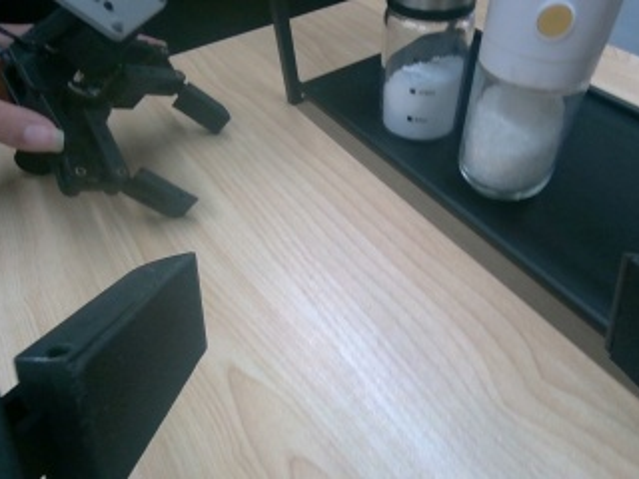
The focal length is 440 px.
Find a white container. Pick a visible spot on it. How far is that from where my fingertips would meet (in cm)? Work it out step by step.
Where the fingertips would meet: at (401, 264), depth ~ 11.2 cm
White container: at (546, 34), depth ~ 20.0 cm
Ahead = object depth - fingertip depth = 20.0 - 11.2 = 8.8 cm
Right of the fingertips ~ 7.4 cm
Down from the fingertips ~ -10.1 cm
Total distance = sqrt(ahead**2 + right**2 + down**2) = sqrt(8.8**2 + 7.4**2 + (-10.1)**2) = 15.3 cm
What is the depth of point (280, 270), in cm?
25.5
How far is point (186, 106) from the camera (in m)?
0.326
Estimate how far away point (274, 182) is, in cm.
30.8
